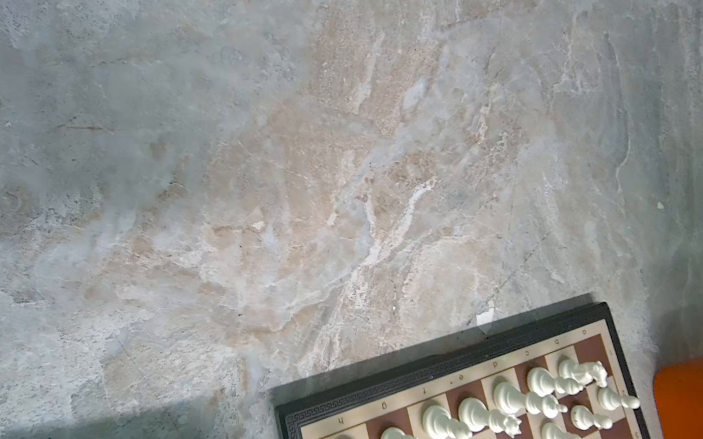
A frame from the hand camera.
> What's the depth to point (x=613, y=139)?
Measured from the camera, point (x=613, y=139) is 16.4 inches away.
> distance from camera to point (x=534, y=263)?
The distance between the lens and point (x=534, y=263) is 13.4 inches.
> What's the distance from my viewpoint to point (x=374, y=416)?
Point (x=374, y=416) sits 9.4 inches from the camera.
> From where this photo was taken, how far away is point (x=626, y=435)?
Point (x=626, y=435) appears at a camera distance of 12.4 inches.
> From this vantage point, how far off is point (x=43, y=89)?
From the look of it, point (x=43, y=89) is 8.8 inches from the camera.
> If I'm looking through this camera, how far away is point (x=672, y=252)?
From the look of it, point (x=672, y=252) is 16.2 inches from the camera.
